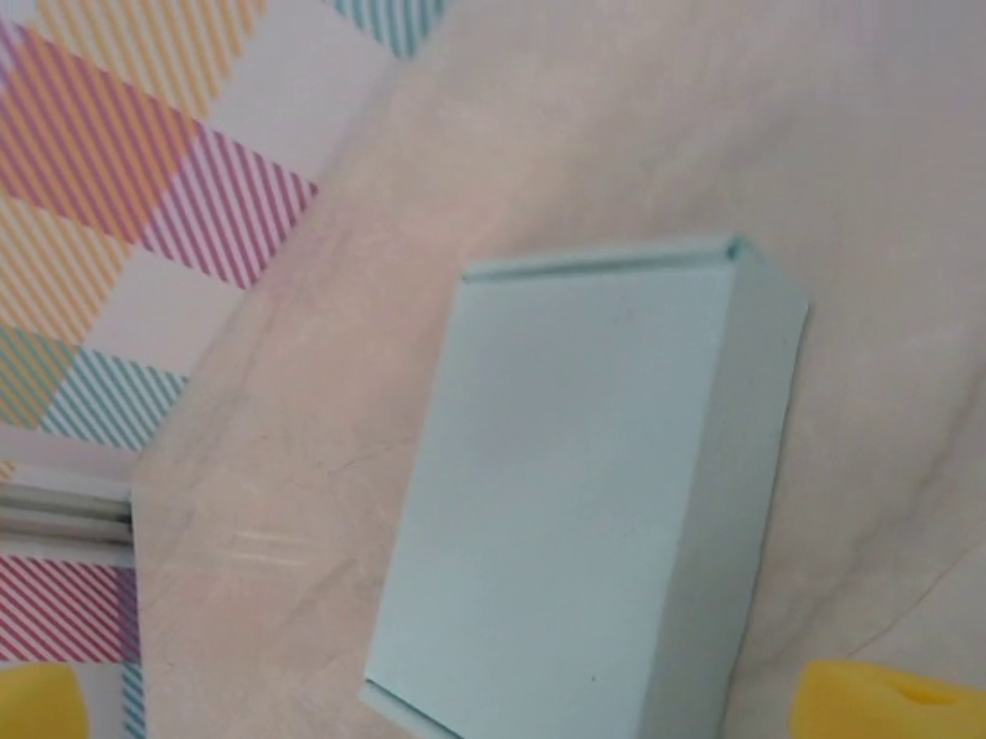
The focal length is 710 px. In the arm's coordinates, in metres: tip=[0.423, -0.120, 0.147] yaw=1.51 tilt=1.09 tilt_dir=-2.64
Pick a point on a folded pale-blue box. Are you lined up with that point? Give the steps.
Folded pale-blue box: at (585, 558)
Spot straight below the gripper: (805, 708)
Offset right in the image ≈ -0.032 m
Offset up in the image ≈ 0.038 m
Image right, in the arm's axes = (cos(yaw), sin(yaw)) = (cos(1.51), sin(1.51)) = (0.061, 0.998)
Image up, in the arm's axes = (-sin(yaw), cos(yaw)) = (-0.998, 0.061)
Move = offset right × image right + offset up × image up = -0.032 × (0.061, 0.998) + 0.038 × (-0.998, 0.061) = (-0.040, -0.030) m
New position = tip + move = (0.423, -0.120) + (-0.040, -0.030) = (0.383, -0.150) m
Distance to move = √((-0.040)² + (-0.030)²) = 0.050 m
Lined up (within 0.02 m)? 0.050 ≥ 0.02, so no
